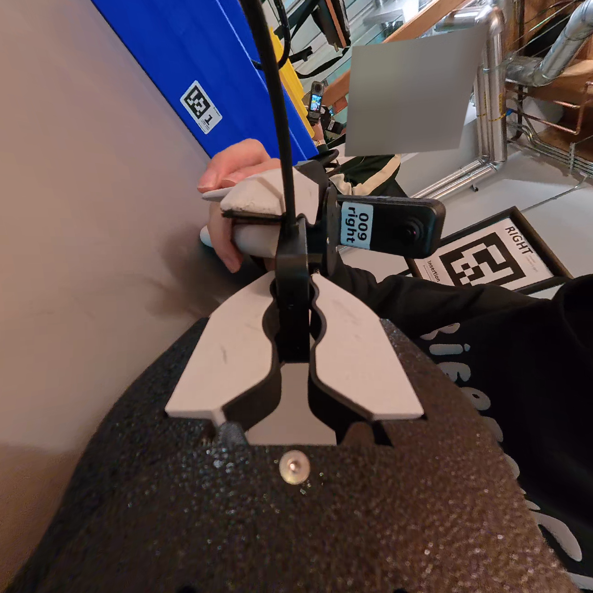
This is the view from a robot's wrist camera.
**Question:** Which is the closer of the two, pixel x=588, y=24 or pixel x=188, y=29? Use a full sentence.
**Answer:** Of the two, pixel x=588, y=24 and pixel x=188, y=29, the one nearest the camera is pixel x=188, y=29.

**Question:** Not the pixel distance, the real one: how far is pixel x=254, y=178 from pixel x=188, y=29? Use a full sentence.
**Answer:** From pixel x=254, y=178 to pixel x=188, y=29 it is 260 millimetres.

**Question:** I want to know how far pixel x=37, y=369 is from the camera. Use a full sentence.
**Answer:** From the lens, pixel x=37, y=369 is about 106 millimetres away.

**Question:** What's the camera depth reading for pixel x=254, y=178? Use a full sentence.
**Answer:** The z-distance from the camera to pixel x=254, y=178 is 107 millimetres.

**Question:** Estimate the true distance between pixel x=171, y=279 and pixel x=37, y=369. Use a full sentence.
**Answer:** The straight-line distance between pixel x=171, y=279 and pixel x=37, y=369 is 93 millimetres.

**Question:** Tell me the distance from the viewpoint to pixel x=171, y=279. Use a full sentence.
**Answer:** The camera depth at pixel x=171, y=279 is 187 millimetres.

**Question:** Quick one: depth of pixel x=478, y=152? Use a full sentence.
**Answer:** The camera's distance to pixel x=478, y=152 comes out to 3522 millimetres.

